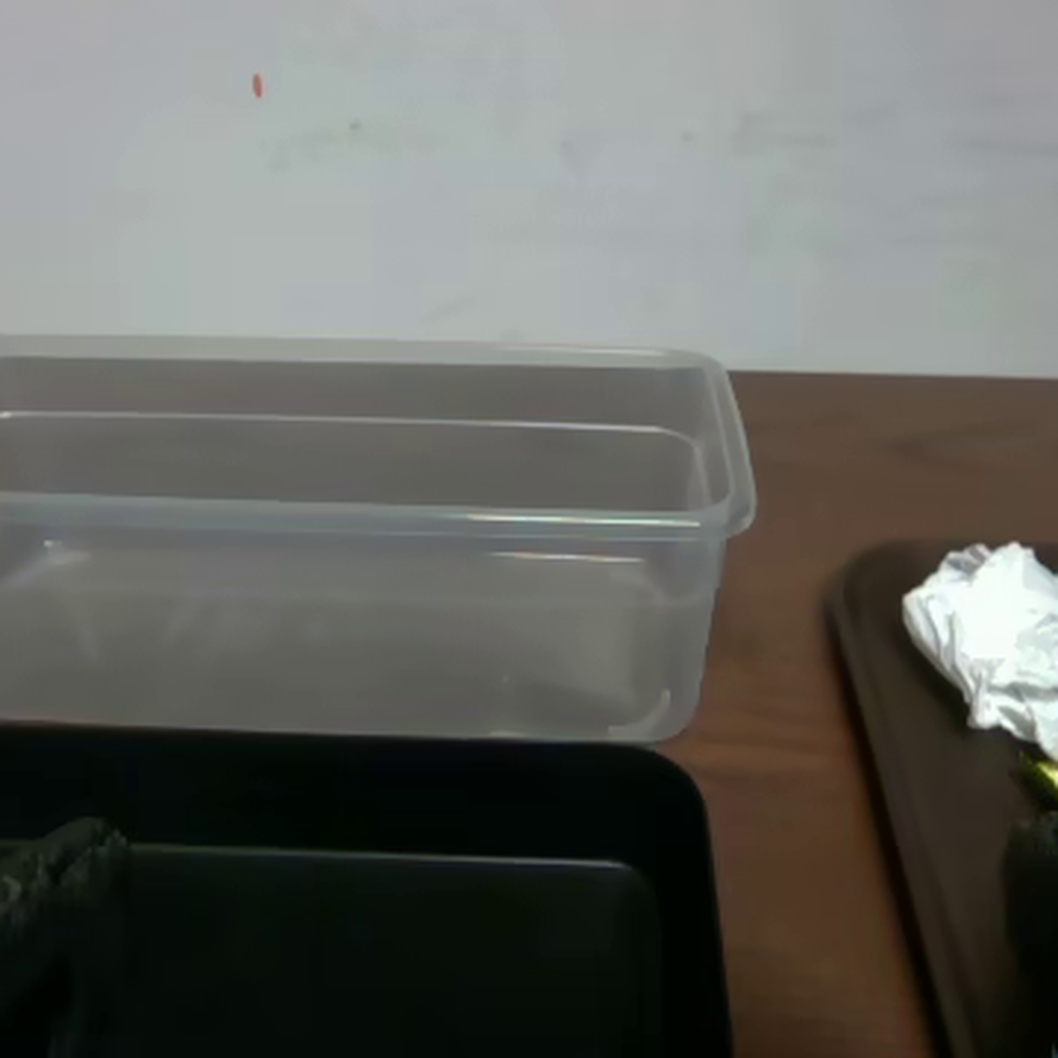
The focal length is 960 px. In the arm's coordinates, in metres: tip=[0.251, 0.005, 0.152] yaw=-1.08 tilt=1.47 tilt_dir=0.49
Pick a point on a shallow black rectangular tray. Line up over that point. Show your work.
Shallow black rectangular tray: at (415, 897)
Going straight down, the gripper lands: below the picture
Gap right in the picture ≈ -0.039 m
Gap up in the picture ≈ 0.116 m
Picture right, in the arm's axes = (cos(yaw), sin(yaw)) = (cos(-1.08), sin(-1.08)) = (0.471, -0.882)
Picture up, in the arm's axes = (-sin(yaw), cos(yaw)) = (0.882, 0.471)
Move = gap right × picture right + gap up × picture up = -0.039 × (0.471, -0.882) + 0.116 × (0.882, 0.471) = (0.084, 0.089) m
New position = tip + move = (0.251, 0.005) + (0.084, 0.089) = (0.335, 0.094) m
Distance to move = √(0.084² + 0.089²) = 0.122 m
Lined up to begin with (within 0.02 m)? 0.122 ≥ 0.02, so no
